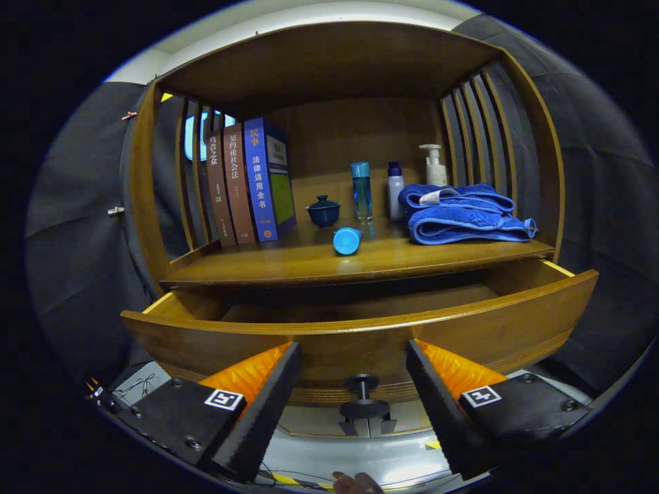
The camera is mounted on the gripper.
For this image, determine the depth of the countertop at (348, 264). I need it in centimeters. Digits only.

24.0

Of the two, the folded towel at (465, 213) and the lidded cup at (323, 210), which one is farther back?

lidded cup

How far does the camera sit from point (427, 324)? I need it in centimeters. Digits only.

12.2

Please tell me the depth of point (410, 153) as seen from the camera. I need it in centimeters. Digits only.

48.9

